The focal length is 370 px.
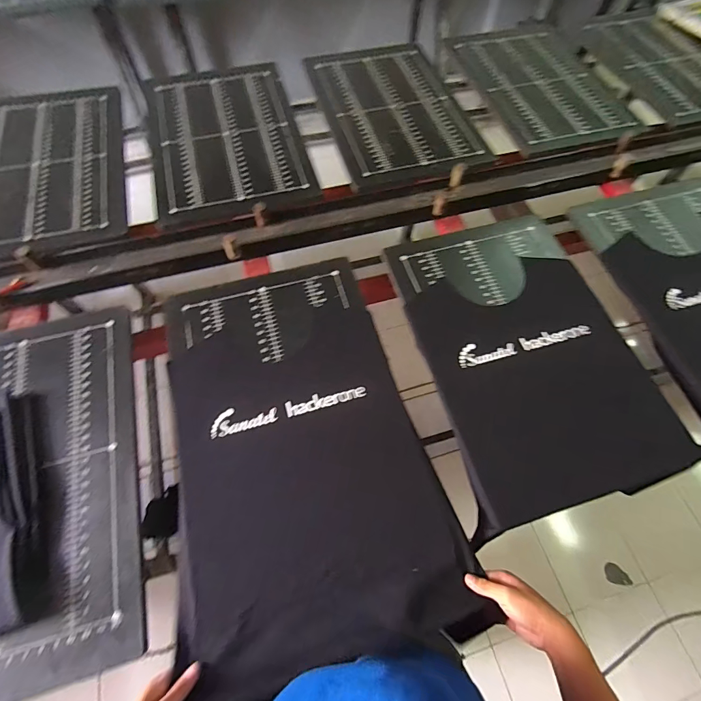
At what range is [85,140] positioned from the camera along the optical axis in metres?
1.019

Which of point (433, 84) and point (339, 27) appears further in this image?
point (339, 27)

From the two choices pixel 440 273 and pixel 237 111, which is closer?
pixel 440 273

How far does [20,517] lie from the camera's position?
23.12 inches

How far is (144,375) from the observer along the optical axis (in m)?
0.714

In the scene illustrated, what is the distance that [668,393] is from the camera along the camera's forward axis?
715 millimetres

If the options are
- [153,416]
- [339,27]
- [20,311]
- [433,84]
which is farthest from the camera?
[339,27]

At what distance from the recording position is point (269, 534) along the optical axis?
1.951 ft

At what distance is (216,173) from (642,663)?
2.101m

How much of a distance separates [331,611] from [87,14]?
100.78 inches

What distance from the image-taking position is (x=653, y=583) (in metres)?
1.359

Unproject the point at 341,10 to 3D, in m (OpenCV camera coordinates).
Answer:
(-0.051, -1.848, 1.989)

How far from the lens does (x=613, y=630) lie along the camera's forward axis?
1.315m

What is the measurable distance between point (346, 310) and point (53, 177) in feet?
2.837

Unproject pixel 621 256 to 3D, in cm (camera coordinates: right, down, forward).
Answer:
(65.8, -22.9, 88.8)

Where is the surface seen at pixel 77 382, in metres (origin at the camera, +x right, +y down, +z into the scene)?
(-0.518, 0.060, 0.694)

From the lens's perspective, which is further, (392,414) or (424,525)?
(392,414)

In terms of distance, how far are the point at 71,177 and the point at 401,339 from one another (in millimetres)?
966

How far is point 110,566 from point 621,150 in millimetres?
1492

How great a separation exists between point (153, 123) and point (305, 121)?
0.449 m

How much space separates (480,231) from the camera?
35.23 inches

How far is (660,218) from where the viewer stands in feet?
2.976

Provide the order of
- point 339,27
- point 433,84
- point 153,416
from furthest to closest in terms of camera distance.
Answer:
point 339,27, point 433,84, point 153,416
